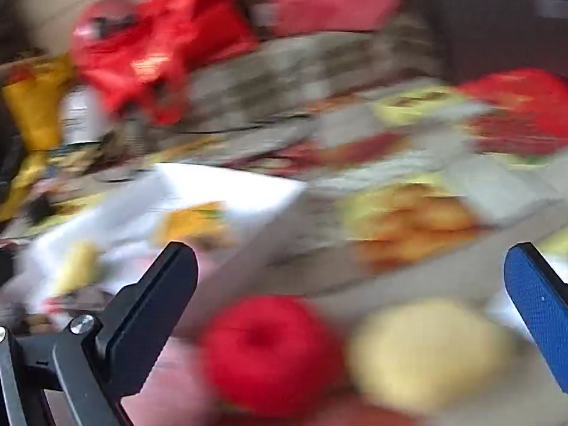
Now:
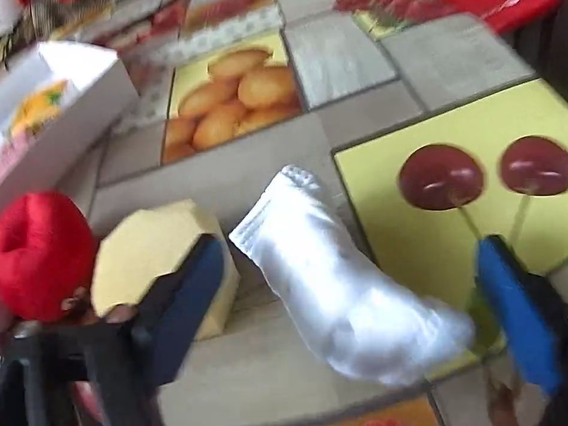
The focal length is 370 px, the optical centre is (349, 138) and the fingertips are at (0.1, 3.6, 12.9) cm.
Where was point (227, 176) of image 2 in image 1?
[445, 284]
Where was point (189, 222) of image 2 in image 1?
[461, 309]
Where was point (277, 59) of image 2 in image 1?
[442, 192]
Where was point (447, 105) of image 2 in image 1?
out of view
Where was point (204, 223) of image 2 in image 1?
[473, 308]
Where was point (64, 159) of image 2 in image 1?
[247, 273]
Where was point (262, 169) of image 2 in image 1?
[474, 274]
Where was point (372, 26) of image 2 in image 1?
[508, 162]
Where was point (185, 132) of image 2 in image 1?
[377, 251]
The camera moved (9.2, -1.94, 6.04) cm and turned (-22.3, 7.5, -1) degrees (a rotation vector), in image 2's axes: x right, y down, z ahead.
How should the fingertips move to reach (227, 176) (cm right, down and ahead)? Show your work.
In image 1: (445, 284)
Lens distortion: too large to triangulate
Depth by eye ≈ 18.9 cm
Right of the camera ≈ -6.5 cm
Down from the camera ≈ 2.1 cm
From the fingertips = (right, down, depth) - fingertips = (-6.5, 2.1, 18.9) - (0.1, 3.6, 12.9) = (-6.6, -1.5, 6.0) cm
Would the fingertips close on that exact spot? no
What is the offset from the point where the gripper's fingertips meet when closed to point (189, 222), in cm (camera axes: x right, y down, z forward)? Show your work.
In image 1: (461, 309)
Lens distortion: too large to triangulate
Depth by eye ≈ 13.7 cm
Right of the camera ≈ -6.5 cm
Down from the camera ≈ 3.4 cm
From the fingertips = (right, down, depth) - fingertips = (-6.5, 3.4, 13.7) - (0.1, 3.6, 12.9) = (-6.6, -0.2, 0.8) cm
Would the fingertips close on that exact spot? no
